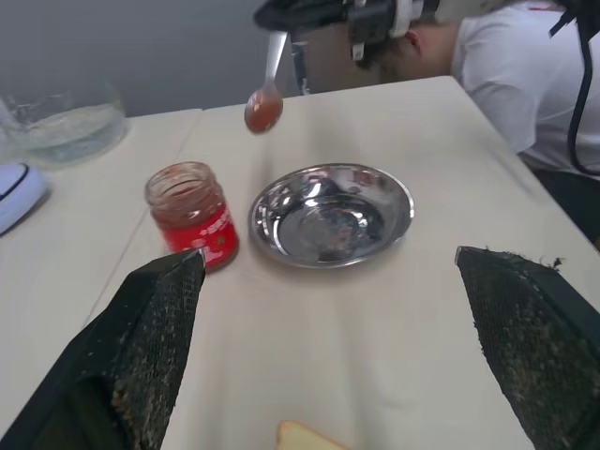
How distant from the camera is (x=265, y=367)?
24.1 centimetres

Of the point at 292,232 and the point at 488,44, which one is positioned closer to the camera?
the point at 292,232

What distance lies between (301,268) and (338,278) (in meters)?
0.03

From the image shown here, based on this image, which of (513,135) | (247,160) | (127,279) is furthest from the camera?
(513,135)

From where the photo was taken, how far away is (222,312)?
0.28 metres

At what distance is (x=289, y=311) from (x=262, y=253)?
0.226 ft

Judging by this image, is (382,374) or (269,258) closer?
(382,374)

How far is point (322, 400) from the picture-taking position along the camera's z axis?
218 millimetres

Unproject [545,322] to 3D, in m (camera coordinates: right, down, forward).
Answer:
(0.044, 0.017, 0.066)

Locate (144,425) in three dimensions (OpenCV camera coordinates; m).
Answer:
(-0.026, 0.034, 0.063)

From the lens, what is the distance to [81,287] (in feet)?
1.07

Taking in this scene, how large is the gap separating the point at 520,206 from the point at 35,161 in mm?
611

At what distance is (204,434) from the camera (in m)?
0.21

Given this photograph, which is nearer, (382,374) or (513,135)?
(382,374)

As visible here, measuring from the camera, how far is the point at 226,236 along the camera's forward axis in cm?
30.4

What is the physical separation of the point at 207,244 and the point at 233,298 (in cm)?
4.7

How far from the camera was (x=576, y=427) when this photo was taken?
60 mm

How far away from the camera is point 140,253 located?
349 millimetres

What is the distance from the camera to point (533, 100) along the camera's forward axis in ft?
1.83

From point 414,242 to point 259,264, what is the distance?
5.11 inches

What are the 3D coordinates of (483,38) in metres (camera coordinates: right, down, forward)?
(0.303, -0.312, 0.600)

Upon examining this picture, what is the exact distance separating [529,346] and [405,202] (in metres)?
0.25

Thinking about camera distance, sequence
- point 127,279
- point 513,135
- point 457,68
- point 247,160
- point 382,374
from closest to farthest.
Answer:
point 127,279 < point 382,374 < point 247,160 < point 513,135 < point 457,68
